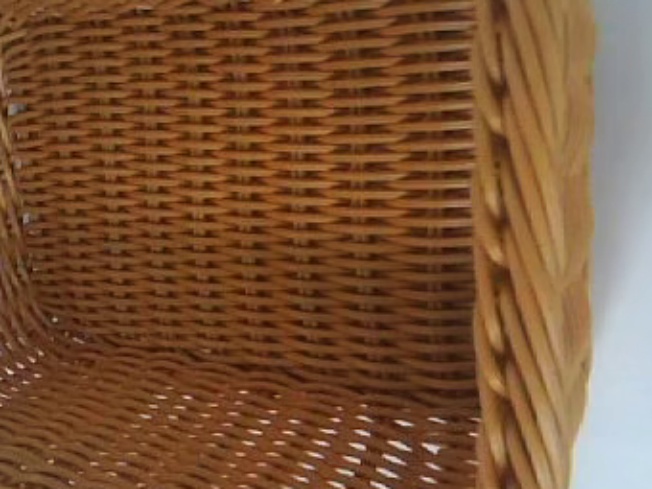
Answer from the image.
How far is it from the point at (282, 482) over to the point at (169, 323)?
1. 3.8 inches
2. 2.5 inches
1
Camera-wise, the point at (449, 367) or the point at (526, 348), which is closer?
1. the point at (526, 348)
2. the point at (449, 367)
1
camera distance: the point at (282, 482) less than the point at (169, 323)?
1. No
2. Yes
2
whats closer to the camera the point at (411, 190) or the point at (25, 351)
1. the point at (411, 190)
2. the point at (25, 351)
1
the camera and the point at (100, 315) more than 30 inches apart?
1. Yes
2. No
2
